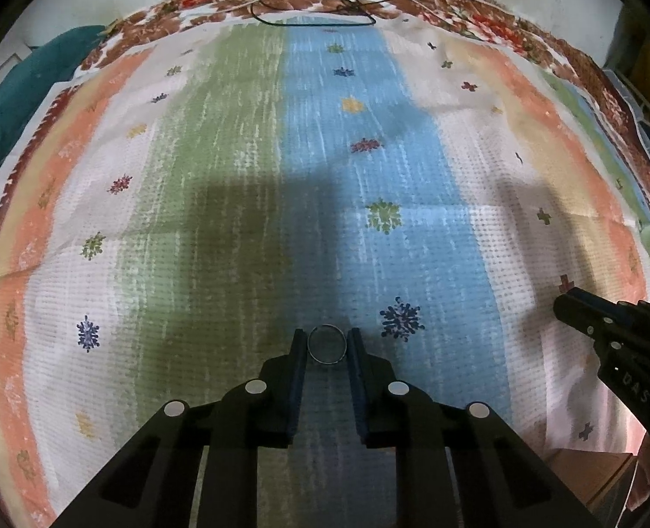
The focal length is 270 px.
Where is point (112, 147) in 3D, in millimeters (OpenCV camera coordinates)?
(-195, -109, 171)

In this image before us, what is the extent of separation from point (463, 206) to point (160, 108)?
0.273 m

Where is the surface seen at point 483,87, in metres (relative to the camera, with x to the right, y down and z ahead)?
(0.183, -0.207, 0.220)

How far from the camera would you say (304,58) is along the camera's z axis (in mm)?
222

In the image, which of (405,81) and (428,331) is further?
(405,81)

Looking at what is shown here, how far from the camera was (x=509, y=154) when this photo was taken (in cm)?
17.4

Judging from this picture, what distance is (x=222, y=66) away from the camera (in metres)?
0.216

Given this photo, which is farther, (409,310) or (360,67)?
(360,67)

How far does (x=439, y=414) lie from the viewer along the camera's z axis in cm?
5.9

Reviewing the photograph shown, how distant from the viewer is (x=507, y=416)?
105 mm

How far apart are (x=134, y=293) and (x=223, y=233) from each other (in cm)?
6.4

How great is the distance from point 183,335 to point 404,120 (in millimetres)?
211

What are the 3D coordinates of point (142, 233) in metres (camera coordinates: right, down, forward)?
(-0.115, -0.020, 0.139)

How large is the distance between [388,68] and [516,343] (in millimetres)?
274

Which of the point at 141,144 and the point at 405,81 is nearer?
the point at 141,144

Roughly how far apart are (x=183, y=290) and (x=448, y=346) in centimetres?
14.2

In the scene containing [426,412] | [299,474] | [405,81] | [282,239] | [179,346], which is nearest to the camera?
[426,412]

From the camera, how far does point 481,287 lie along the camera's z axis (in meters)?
0.134

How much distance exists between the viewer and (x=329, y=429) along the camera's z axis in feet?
0.351

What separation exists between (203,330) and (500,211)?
0.645 feet

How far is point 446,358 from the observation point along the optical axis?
0.395ft

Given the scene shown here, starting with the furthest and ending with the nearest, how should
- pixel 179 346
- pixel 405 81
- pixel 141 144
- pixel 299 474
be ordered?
pixel 405 81, pixel 141 144, pixel 179 346, pixel 299 474

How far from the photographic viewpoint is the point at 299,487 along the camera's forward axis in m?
0.093
